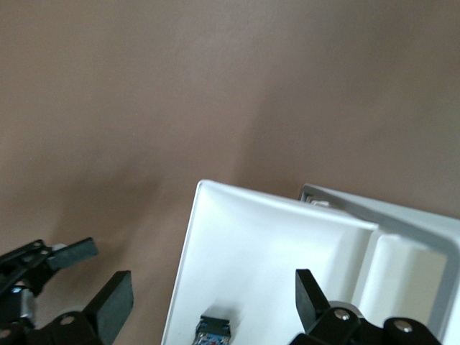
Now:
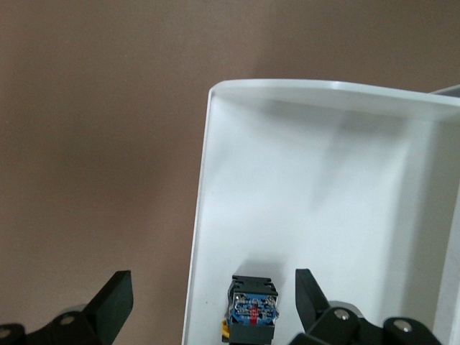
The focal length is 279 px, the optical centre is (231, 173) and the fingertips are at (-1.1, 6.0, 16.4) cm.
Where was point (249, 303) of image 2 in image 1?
[209, 341]
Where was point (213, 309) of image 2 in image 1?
[184, 339]
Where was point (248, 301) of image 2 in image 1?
[209, 339]
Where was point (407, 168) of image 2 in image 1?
[341, 248]
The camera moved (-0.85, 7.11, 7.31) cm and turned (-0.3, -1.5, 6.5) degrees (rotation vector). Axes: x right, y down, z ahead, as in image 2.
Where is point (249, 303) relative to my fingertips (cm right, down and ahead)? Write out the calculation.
In image 1: (209, 341)
Lens distortion: small
Without the rotation = (209, 341) rotated by (0.3, 1.5, -6.5) degrees = (235, 340)
Parallax in y = 340 - 303 = 37 px
Pixels from centre = 340 - 173 = 167 px
Depth = (focal length · move down - pixels from centre · move ahead) / parallax = (279 · 7.11 - 167 · 7.31) / 37 = (1983.69 - 1220.77) / 37 = 762.92 / 37 = 20.6 cm
Right of the camera = (x - centre x) · depth / focal length = (249 - 231) · 20.6 / 279 = 1.3 cm
Down from the camera = (y - centre y) · depth / focal length = (303 - 173) · 20.6 / 279 = 9.6 cm
From the fingertips = (right, down, depth) - fingertips = (1.3, 9.6, 20.6) - (-1.1, 6.0, 16.4) = (2.4, 3.6, 4.2) cm
Would closing now pinch that exact spot? no
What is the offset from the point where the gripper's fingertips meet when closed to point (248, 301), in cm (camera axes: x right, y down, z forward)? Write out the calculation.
In image 1: (209, 339)
Lens distortion: small
Without the rotation = (209, 339) rotated by (0.3, 1.5, -6.5) degrees = (235, 338)
Parallax in y = 338 - 301 = 37 px
Pixels from centre = 338 - 173 = 165 px
Depth = (focal length · move down - pixels from centre · move ahead) / parallax = (279 · 7.11 - 165 · 7.31) / 37 = (1983.69 - 1206.15) / 37 = 777.54 / 37 = 21.0 cm
Right of the camera = (x - centre x) · depth / focal length = (248 - 231) · 21.0 / 279 = 1.3 cm
Down from the camera = (y - centre y) · depth / focal length = (301 - 173) · 21.0 / 279 = 9.6 cm
From the fingertips = (right, down, depth) - fingertips = (1.3, 9.6, 21.0) - (-1.1, 6.0, 16.4) = (2.4, 3.6, 4.6) cm
Would closing now pinch that exact spot? no
